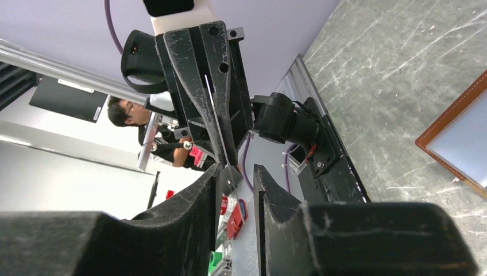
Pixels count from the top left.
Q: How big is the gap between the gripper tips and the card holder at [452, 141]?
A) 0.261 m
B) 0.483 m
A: A)
